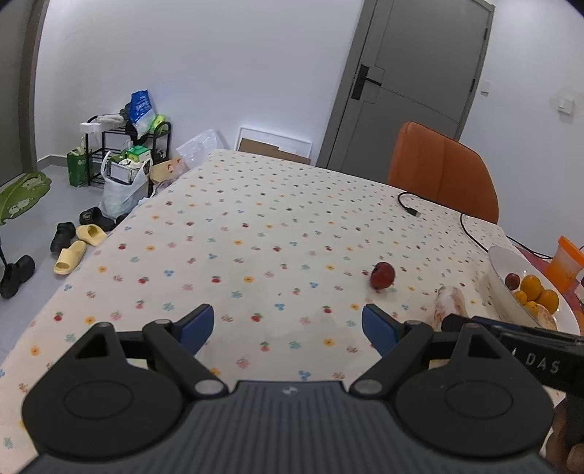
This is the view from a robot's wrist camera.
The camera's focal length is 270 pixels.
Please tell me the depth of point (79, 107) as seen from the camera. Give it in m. Roughly 1.461 m from the viewpoint.
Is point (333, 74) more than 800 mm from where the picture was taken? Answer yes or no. Yes
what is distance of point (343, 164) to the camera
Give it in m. Estimated at 1.687 m.
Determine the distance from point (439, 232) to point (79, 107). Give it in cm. 244.5 cm or so.
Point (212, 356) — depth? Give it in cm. Estimated at 15.1 cm.
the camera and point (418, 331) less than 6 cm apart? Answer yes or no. No
